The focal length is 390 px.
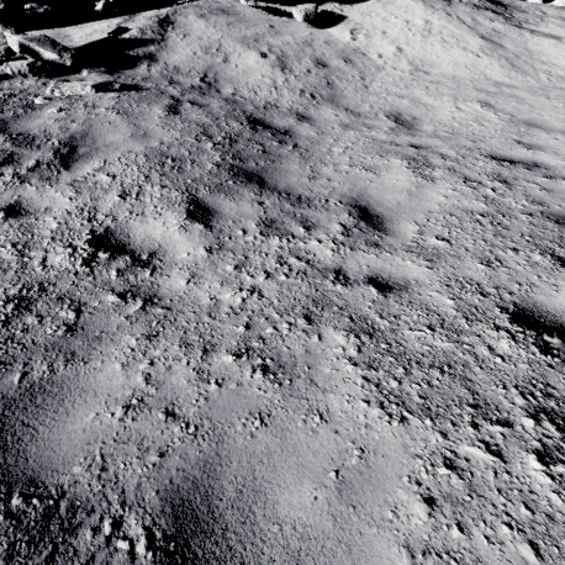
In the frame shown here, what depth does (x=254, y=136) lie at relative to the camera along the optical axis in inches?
272

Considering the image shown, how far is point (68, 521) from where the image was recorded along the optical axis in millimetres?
1994

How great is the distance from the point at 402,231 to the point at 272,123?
4.11 metres

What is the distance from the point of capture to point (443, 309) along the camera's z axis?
10.7 ft

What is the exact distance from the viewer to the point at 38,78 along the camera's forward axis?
848 centimetres

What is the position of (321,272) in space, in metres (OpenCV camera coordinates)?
(0.40, -0.09, 3.85)

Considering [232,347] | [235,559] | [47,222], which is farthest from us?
[47,222]

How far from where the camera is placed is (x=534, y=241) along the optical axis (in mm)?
4083

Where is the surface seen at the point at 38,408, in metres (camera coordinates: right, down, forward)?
(-1.51, 0.80, 2.61)

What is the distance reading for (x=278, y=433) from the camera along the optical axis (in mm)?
2342

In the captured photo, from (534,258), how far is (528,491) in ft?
8.76

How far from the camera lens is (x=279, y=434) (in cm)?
233

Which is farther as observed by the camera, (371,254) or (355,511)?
(371,254)

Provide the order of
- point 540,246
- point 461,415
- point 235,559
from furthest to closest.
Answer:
1. point 540,246
2. point 461,415
3. point 235,559

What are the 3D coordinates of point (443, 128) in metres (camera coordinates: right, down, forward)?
(3.14, -2.94, 7.56)

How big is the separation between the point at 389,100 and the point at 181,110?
4470 mm

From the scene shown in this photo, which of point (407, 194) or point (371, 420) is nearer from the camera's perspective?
point (371, 420)

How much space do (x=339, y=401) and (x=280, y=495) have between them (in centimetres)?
72

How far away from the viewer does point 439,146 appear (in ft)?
22.2

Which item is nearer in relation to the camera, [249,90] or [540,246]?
[540,246]

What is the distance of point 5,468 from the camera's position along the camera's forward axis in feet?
7.43

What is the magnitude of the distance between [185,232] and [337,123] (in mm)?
4812

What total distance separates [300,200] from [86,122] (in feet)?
12.7
